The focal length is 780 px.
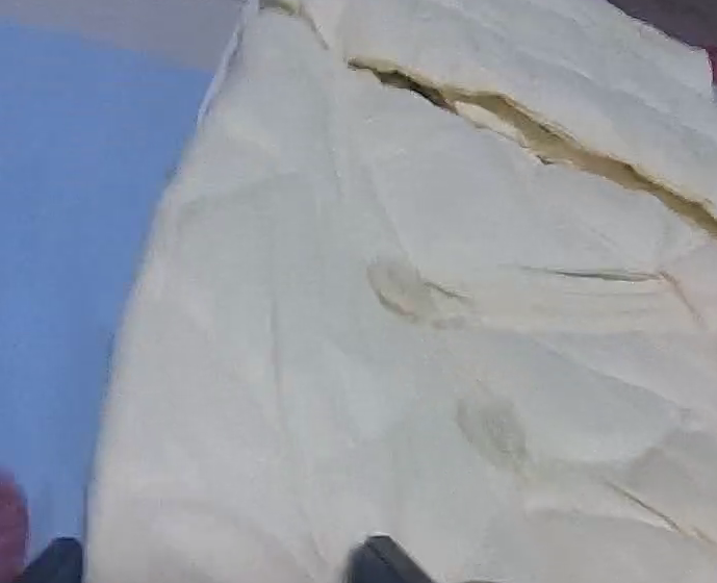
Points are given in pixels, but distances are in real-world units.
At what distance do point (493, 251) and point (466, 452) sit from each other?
103 mm

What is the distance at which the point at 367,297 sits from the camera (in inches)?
9.28

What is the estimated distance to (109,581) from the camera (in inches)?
5.33

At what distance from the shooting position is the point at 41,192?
0.760 feet

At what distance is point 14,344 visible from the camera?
0.622 feet

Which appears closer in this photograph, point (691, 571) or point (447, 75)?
point (691, 571)

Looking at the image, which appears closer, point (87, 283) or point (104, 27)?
point (87, 283)

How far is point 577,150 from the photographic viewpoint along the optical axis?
39.7 centimetres

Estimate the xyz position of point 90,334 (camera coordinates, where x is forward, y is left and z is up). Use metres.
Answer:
(0.202, 0.073, -0.011)

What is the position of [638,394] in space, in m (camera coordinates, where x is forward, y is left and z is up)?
(0.261, -0.100, -0.034)

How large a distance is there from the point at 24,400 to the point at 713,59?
1.67m

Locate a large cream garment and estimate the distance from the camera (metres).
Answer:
[507, 292], 0.274 metres

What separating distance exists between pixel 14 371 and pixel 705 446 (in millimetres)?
224

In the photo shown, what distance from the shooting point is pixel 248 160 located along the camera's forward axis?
25.9 centimetres

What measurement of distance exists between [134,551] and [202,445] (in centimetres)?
3.4

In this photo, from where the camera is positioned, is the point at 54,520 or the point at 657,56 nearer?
the point at 54,520

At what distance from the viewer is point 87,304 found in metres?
0.21

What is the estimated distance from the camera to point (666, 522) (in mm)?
209
